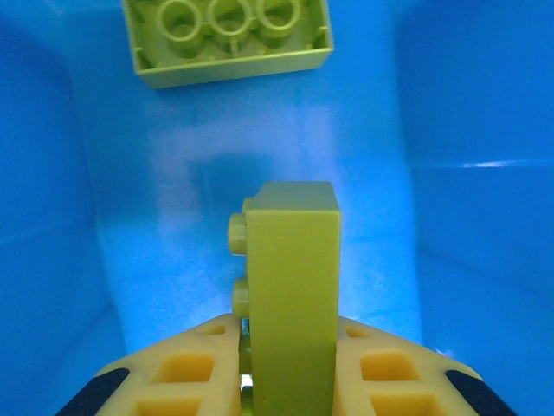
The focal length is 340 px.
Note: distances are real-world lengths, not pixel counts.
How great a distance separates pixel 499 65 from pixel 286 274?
0.086m

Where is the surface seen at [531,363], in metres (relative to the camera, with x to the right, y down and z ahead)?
(0.075, 0.046, 0.101)

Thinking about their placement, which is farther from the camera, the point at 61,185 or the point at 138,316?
the point at 138,316

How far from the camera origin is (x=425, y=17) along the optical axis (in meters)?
0.119

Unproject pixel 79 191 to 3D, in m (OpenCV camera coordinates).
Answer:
(-0.072, -0.006, 0.120)

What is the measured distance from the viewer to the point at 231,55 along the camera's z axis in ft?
0.387

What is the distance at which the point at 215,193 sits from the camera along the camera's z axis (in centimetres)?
13.4

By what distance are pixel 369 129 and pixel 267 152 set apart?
0.043 m

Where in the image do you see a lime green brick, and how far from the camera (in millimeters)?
(293,277), 66 millimeters

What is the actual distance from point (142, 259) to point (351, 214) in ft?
0.281

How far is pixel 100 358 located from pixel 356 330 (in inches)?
3.74

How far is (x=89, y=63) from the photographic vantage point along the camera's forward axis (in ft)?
0.400

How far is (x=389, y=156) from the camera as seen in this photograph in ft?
0.463

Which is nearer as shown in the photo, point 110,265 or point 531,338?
point 531,338

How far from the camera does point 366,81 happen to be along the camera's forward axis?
0.136m

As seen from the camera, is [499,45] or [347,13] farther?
[347,13]

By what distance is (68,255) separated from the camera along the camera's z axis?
0.110 metres

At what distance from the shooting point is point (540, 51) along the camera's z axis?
84mm
